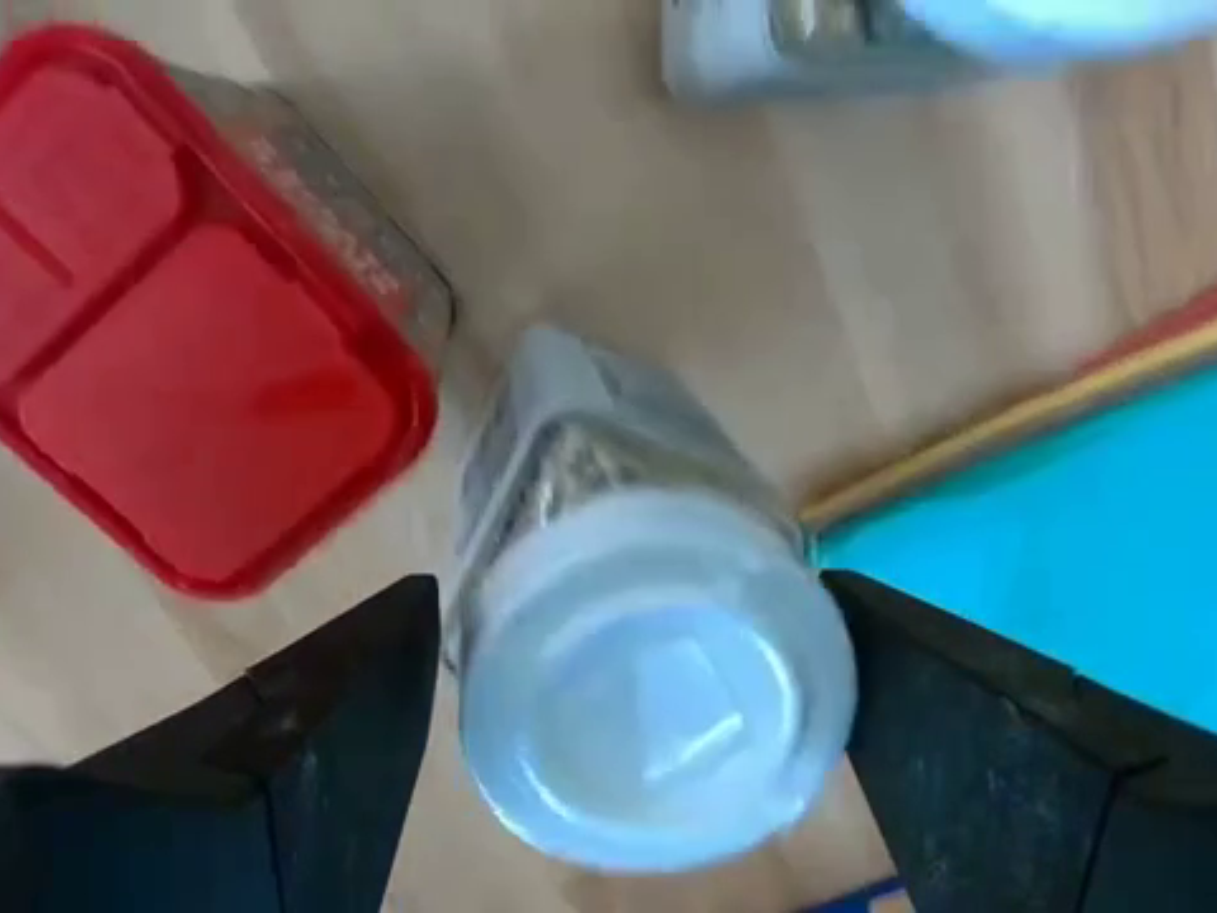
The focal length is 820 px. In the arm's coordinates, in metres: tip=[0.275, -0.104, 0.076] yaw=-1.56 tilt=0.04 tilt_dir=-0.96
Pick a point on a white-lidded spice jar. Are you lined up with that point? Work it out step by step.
White-lidded spice jar: at (647, 683)
Going straight down, the gripper lands at: (621, 607)
Offset right in the picture ≈ 0.000 m
Offset up in the picture ≈ 0.001 m
Picture right, in the arm's axes = (cos(yaw), sin(yaw)) = (cos(-1.56), sin(-1.56)) = (0.011, -1.000)
Picture up, in the arm's axes = (-sin(yaw), cos(yaw)) = (1.000, 0.011)
Move = offset right × picture right + offset up × picture up = 0.000 × (0.011, -1.000) + 0.001 × (1.000, 0.011) = (0.001, 0.000) m
Target = tip + move = (0.275, -0.104) + (0.001, 0.000) = (0.276, -0.104) m
Distance to move = √(0.001² + 0.000²) = 0.001 m
Lined up (within 0.02 m)? 0.001 < 0.02, so yes
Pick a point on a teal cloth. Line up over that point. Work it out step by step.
Teal cloth: at (1149, 559)
Going straight down, the gripper lands at: (621, 607)
Offset right in the picture ≈ 0.136 m
Offset up in the picture ≈ -0.031 m, after correcting for the viewing angle (in raw pixels, the point is above the landing spot)
Picture right, in the arm's axes = (cos(yaw), sin(yaw)) = (cos(-1.56), sin(-1.56)) = (0.011, -1.000)
Picture up, in the arm's axes = (-sin(yaw), cos(yaw)) = (1.000, 0.011)
Move = offset right × picture right + offset up × picture up = 0.136 × (0.011, -1.000) + (-0.031) × (1.000, 0.011) = (-0.030, -0.136) m
Target = tip + move = (0.275, -0.104) + (-0.030, -0.136) = (0.245, -0.240) m
Distance to move = √((-0.030)² + (-0.136)²) = 0.139 m
Lined up before the move (within 0.02 m)? 0.139 ≥ 0.02, so no
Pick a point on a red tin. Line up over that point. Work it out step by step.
Red tin: at (135, 303)
Going straight down, the gripper lands at: (621, 607)
Offset right in the picture ≈ -0.059 m
Offset up in the picture ≈ 0.041 m
Picture right, in the arm's axes = (cos(yaw), sin(yaw)) = (cos(-1.56), sin(-1.56)) = (0.011, -1.000)
Picture up, in the arm's axes = (-sin(yaw), cos(yaw)) = (1.000, 0.011)
Move = offset right × picture right + offset up × picture up = -0.059 × (0.011, -1.000) + 0.041 × (1.000, 0.011) = (0.040, 0.059) m
Target = tip + move = (0.275, -0.104) + (0.040, 0.059) = (0.315, -0.045) m
Distance to move = √(0.040² + 0.059²) = 0.071 m
Lined up before the move (within 0.02 m)? 0.071 ≥ 0.02, so no
